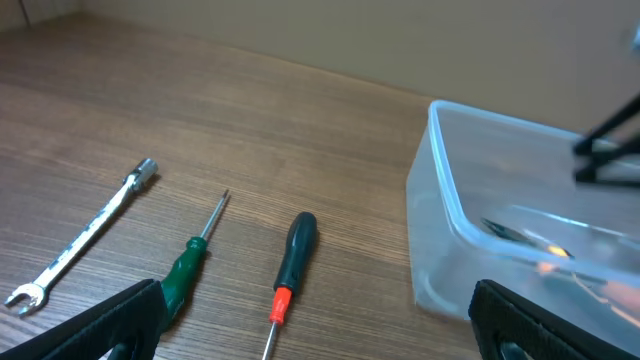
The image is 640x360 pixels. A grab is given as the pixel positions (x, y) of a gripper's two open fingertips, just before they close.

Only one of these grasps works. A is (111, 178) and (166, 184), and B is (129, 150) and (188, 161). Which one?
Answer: A

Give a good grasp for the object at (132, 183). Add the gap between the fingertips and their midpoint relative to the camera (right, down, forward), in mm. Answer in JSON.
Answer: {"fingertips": [[118, 176], [158, 188]], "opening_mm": 39, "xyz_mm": [-164, 1, 291]}

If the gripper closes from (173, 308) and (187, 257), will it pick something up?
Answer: No

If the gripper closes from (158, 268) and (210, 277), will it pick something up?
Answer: Yes

